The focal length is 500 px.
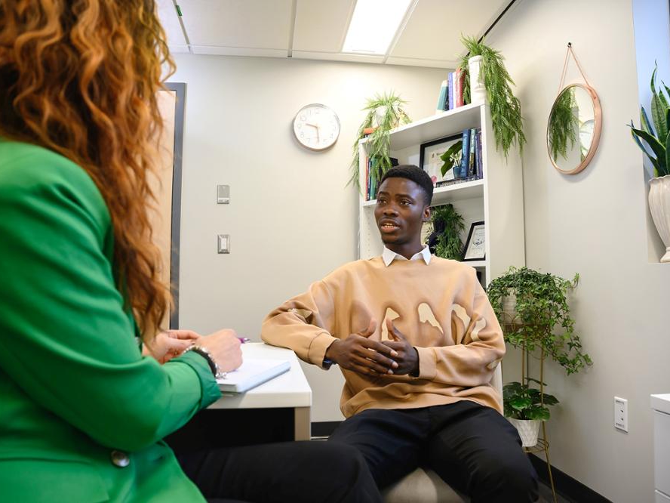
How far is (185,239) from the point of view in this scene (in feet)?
11.3

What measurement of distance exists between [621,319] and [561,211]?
650mm

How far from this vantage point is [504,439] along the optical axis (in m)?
1.34

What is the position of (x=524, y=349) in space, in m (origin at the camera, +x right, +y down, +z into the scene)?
(0.91, 0.47, 2.38)

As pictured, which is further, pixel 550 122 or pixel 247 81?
pixel 247 81

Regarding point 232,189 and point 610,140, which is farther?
point 232,189

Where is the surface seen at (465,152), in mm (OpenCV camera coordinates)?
(731, -556, 2806)

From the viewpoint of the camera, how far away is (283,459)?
84 cm

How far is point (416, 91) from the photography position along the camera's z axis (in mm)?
3664

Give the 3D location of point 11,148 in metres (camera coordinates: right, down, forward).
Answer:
(-0.35, -0.11, 0.56)

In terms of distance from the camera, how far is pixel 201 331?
3.43 meters

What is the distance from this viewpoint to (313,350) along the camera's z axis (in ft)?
4.92

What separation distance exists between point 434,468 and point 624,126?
5.07 ft

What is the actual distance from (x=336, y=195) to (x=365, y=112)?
2.08 feet

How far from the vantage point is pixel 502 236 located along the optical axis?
8.81 feet

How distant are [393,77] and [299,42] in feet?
2.46

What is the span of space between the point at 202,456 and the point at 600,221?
194cm

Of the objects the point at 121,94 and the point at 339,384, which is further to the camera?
the point at 339,384

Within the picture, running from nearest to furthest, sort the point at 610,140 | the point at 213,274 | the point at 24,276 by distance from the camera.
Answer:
the point at 24,276
the point at 610,140
the point at 213,274

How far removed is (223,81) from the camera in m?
3.53

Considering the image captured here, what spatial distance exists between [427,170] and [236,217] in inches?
52.4

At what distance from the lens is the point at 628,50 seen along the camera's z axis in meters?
1.97

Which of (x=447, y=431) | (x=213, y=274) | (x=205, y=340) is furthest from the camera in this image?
(x=213, y=274)
